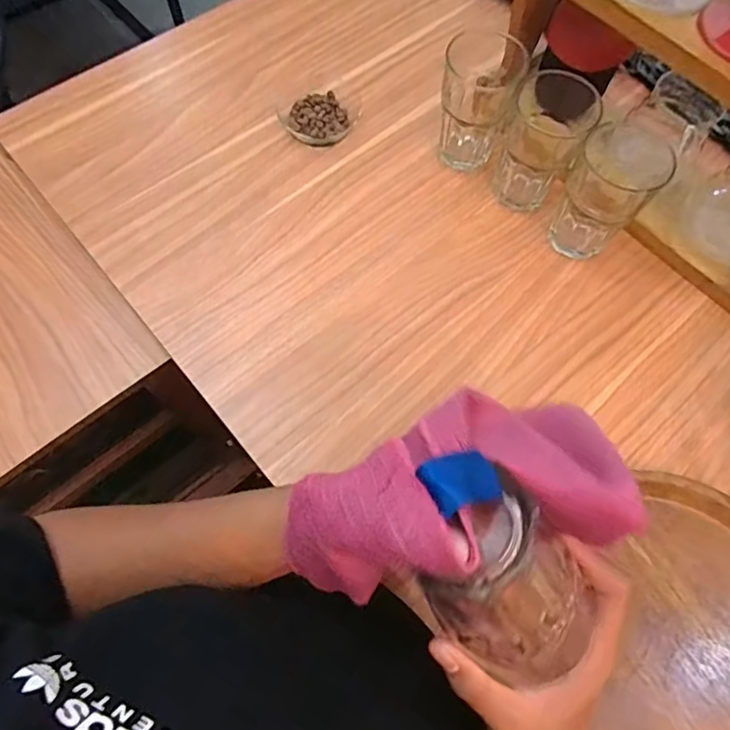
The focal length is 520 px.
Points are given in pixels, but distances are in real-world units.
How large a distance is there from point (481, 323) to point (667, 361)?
0.657 feet

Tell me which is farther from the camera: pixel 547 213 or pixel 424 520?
pixel 547 213

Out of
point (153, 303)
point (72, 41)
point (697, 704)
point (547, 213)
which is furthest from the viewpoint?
point (72, 41)

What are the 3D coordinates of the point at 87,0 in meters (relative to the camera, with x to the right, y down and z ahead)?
(-0.798, -1.048, 1.492)

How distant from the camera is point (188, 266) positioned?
577 mm

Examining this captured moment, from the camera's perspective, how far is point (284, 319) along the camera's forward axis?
1.818ft

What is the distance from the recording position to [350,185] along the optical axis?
0.620m

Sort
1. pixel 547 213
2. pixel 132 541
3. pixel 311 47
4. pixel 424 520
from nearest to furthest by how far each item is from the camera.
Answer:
pixel 424 520 → pixel 132 541 → pixel 547 213 → pixel 311 47

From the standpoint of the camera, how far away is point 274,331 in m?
0.549

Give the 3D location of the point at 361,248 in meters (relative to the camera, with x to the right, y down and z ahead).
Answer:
(-0.004, -0.132, 0.589)

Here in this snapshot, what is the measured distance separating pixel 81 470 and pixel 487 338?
20.61 inches

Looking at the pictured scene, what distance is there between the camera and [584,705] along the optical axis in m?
0.300

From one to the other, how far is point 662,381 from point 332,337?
1.141 feet

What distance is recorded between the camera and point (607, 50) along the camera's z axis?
0.590 meters

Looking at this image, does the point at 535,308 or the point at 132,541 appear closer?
the point at 132,541

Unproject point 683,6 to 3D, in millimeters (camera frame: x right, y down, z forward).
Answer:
(289, -325, 470)

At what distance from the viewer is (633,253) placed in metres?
0.603

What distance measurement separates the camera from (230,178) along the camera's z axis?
2.033 feet

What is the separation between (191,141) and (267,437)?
0.387 meters

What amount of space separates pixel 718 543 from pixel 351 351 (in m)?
0.386

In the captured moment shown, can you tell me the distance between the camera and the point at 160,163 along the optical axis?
62.5 centimetres

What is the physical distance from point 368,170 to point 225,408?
1.097 ft

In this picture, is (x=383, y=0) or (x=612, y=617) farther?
(x=383, y=0)
